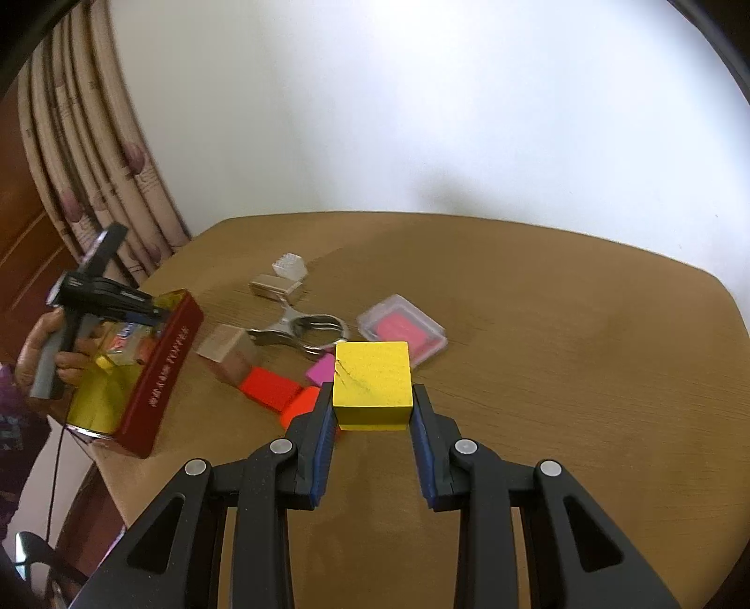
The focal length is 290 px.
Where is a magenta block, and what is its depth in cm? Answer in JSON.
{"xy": [321, 370], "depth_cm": 25.1}
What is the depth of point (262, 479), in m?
0.065
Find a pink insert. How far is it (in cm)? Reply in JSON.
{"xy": [403, 328], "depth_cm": 29.3}
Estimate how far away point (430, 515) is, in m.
0.166
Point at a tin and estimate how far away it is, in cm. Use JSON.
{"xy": [169, 361], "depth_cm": 30.2}
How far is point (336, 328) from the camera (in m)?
0.320
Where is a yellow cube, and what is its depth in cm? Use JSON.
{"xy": [373, 375], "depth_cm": 11.6}
